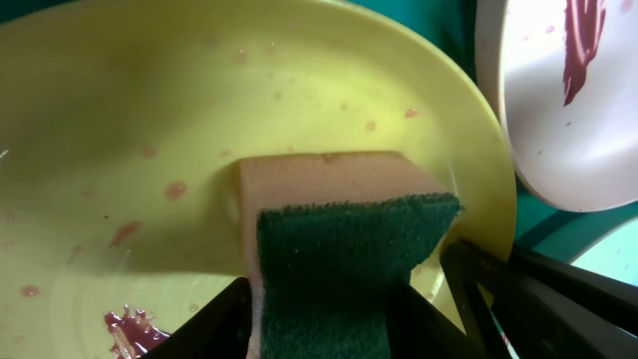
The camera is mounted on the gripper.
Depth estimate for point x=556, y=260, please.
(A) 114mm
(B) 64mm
A
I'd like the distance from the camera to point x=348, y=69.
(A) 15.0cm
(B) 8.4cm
B
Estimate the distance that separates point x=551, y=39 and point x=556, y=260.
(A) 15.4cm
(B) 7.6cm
B
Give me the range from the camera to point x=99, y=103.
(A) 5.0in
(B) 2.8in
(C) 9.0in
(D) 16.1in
B
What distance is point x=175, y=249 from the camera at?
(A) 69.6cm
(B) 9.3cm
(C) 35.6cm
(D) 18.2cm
B
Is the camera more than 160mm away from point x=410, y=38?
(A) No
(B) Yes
A
